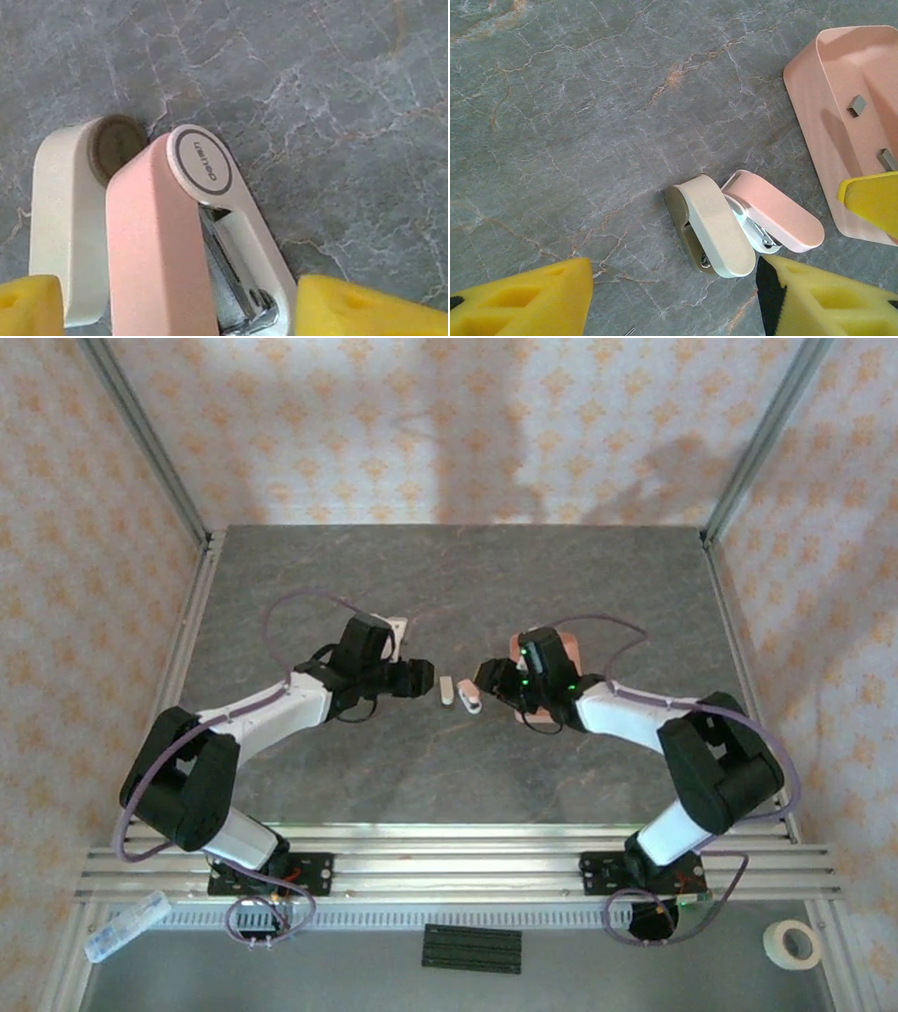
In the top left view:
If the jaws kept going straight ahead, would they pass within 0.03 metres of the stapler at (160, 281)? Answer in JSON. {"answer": true}
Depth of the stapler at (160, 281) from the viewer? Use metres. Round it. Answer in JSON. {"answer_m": 0.12}
